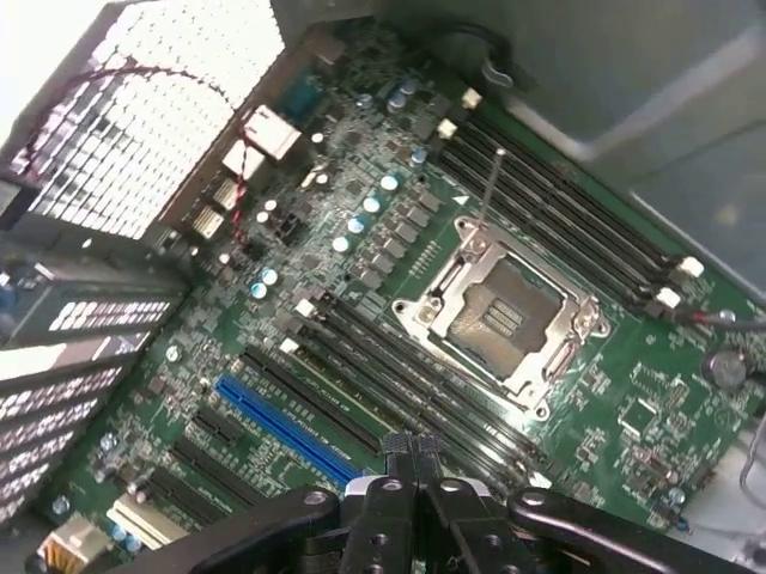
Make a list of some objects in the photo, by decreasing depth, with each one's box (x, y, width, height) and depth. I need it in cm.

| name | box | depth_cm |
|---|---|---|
| black PCIe slot | [450, 126, 209, 163] | 25.5 |
| black PCIe slot | [467, 114, 202, 157] | 25.4 |
| silver CPU socket | [393, 218, 216, 202] | 25.3 |
| black PCIe slot | [306, 323, 219, 160] | 25.2 |
| green motherboard | [38, 25, 728, 507] | 25.1 |
| black PCIe slot | [299, 329, 211, 166] | 25.1 |
| black PCIe slot | [316, 293, 231, 170] | 25.1 |
| black PCIe slot | [439, 149, 201, 157] | 25.1 |
| cylindrical capacitor | [703, 348, 45, 44] | 25.0 |
| cylindrical capacitor | [399, 77, 19, 20] | 25.0 |
| cylindrical capacitor | [387, 90, 20, 24] | 24.9 |
| cylindrical capacitor | [409, 147, 18, 20] | 24.8 |
| cylindrical capacitor | [363, 197, 18, 17] | 24.7 |
| cylindrical capacitor | [347, 218, 18, 16] | 24.6 |
| blue PCIe slot | [217, 375, 144, 111] | 24.4 |
| black PCIe slot | [170, 436, 95, 71] | 24.3 |
| black PCIe slot | [148, 468, 78, 58] | 24.2 |
| black PCIe slot | [242, 346, 139, 108] | 24.2 |
| black RAM slot | [192, 405, 52, 40] | 24.1 |

